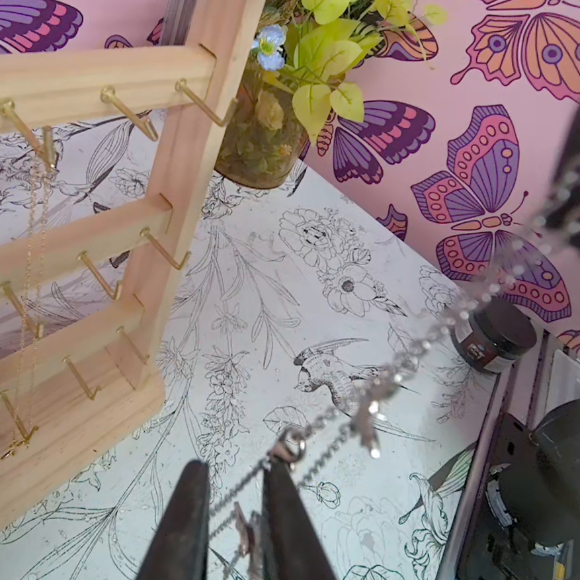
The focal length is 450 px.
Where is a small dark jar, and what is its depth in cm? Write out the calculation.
Location: (493, 336)
Opposite edges: (464, 360), (525, 315)
Apparent size = √((525 - 464)² + (360 - 315)²) = 76 px
True size ≈ 9.1 cm
Distance from the camera = focal length · true size / apparent size = 450 · 9.1 / 76 = 53.9 cm
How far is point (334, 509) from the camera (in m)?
0.37
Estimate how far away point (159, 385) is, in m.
0.37
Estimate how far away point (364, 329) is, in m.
0.52
